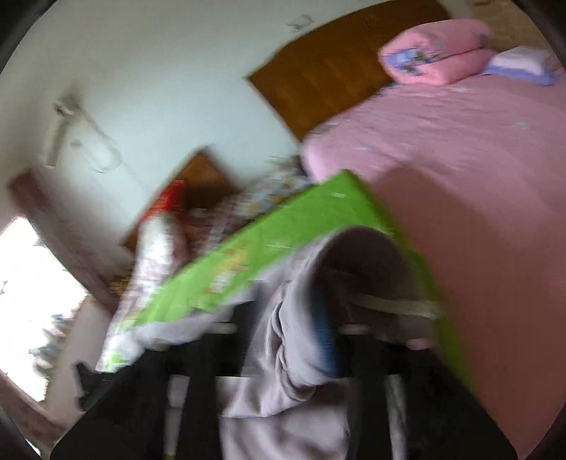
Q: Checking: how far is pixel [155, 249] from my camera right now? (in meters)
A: 1.43 metres.
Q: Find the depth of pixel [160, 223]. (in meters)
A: 1.39 metres.
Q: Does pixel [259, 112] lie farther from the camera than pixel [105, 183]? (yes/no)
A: No.
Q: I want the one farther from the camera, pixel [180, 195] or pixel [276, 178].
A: Pixel [180, 195].
